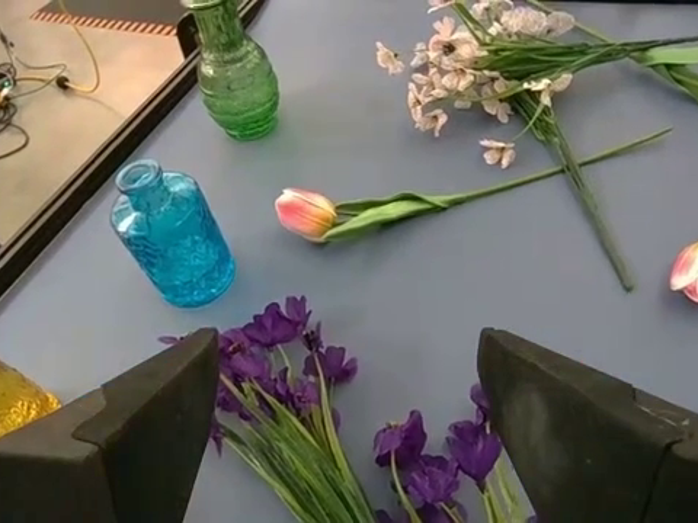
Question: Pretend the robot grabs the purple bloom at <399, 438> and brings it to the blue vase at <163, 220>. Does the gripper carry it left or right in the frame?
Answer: Left.

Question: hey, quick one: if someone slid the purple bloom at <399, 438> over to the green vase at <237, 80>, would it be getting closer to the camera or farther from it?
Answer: Farther.

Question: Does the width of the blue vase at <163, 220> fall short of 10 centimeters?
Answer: Yep.

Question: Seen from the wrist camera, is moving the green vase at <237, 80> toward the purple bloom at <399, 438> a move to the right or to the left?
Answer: Right.

